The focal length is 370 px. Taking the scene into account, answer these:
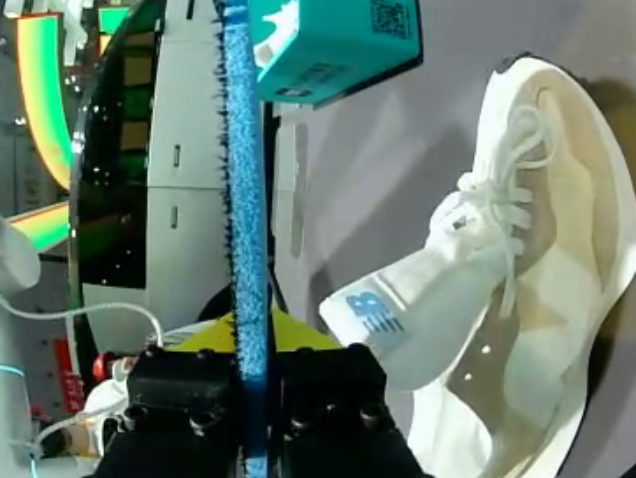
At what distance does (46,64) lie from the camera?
15.118 feet

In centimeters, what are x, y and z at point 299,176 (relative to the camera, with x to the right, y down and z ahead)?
(-3.9, -13.4, 79.4)

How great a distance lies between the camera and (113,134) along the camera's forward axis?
2236 mm

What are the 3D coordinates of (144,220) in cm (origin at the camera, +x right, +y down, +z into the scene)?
(-120.8, -10.7, 241.9)

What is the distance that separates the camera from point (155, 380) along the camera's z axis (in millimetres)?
63

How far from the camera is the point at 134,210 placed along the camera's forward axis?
2.384 m

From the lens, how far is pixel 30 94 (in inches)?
182.60

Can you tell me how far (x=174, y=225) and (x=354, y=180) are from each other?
86.93 inches

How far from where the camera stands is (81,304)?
7.899 ft

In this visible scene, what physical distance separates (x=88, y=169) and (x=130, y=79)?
0.715m

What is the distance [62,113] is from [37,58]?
1.183 metres

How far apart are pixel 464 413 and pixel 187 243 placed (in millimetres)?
2537

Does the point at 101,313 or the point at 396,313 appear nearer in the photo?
the point at 396,313

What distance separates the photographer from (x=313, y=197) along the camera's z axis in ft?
2.329

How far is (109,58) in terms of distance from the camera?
6.929 feet

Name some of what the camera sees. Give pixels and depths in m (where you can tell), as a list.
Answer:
- shoe (531,282): 0.163 m
- insole (250,213)

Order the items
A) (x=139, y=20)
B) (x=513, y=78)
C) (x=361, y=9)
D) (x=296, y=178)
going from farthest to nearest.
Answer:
1. (x=139, y=20)
2. (x=296, y=178)
3. (x=361, y=9)
4. (x=513, y=78)

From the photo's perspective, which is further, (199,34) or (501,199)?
(199,34)
